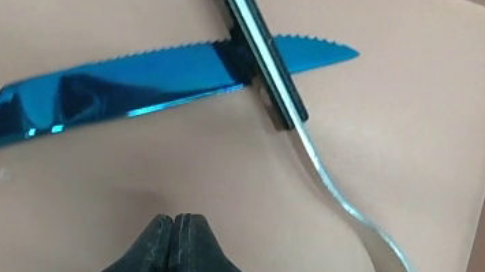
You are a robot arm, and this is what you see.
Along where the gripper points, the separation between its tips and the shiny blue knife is 0.05 m.
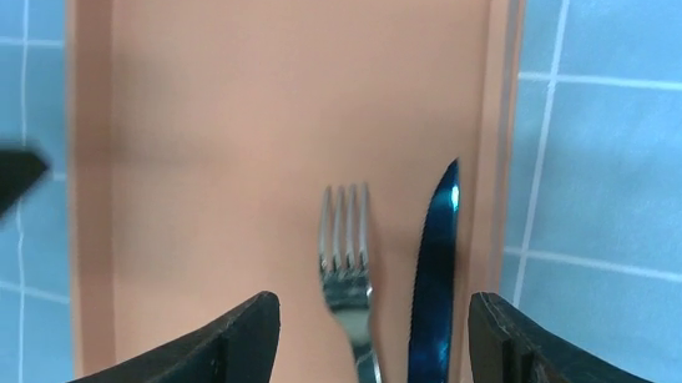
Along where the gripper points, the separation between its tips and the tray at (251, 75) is 0.16 m.
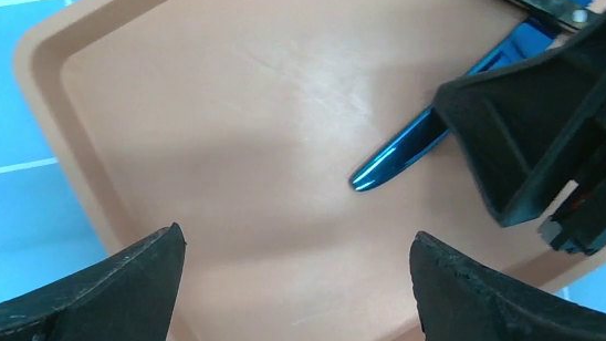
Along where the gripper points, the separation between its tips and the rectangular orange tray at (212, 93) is 0.09 m.
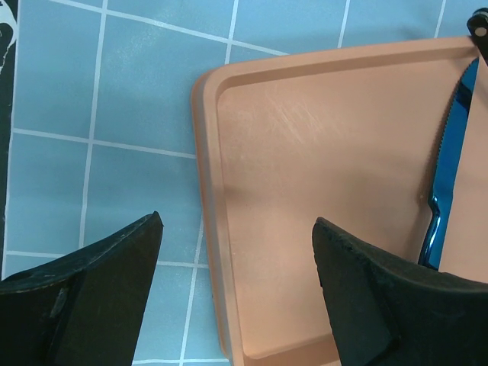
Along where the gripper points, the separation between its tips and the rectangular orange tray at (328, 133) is 0.09 m.
